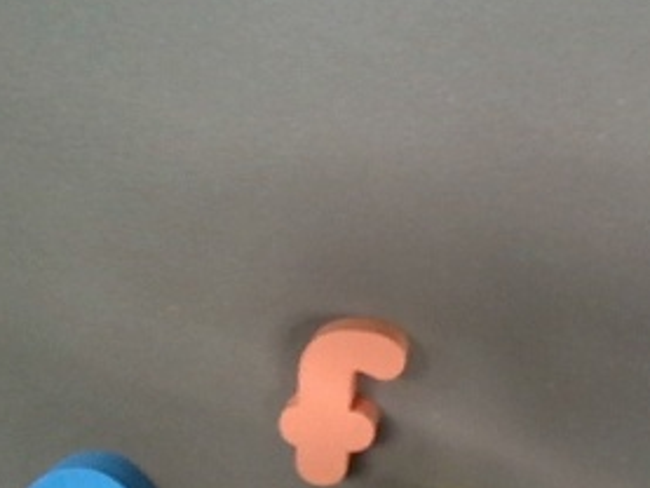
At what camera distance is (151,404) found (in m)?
0.17

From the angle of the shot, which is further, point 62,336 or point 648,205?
point 62,336

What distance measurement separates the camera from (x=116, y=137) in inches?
6.46

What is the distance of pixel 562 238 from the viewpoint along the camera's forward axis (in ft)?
0.50

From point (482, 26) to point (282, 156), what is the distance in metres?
0.04

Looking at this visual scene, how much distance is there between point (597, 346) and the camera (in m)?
0.15

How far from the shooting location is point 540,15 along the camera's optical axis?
14.6 centimetres

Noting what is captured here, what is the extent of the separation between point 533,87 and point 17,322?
4.03 inches

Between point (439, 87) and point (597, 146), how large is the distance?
0.03m

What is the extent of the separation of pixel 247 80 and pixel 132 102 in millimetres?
20

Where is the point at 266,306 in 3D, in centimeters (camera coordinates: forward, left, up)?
(16.6, 1.0, -1.1)

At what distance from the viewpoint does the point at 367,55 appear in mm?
153

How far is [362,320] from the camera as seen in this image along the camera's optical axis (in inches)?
6.35

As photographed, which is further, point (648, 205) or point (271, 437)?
point (271, 437)

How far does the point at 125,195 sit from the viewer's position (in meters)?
0.17

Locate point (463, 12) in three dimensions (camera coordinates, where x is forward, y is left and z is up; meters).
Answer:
(0.148, -0.023, 0.037)

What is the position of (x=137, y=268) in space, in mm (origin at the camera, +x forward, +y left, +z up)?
(169, 33, -5)

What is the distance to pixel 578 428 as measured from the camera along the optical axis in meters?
0.16

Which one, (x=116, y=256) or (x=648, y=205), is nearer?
(x=648, y=205)

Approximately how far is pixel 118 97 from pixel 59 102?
10 mm

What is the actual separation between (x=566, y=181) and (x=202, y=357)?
0.239 feet
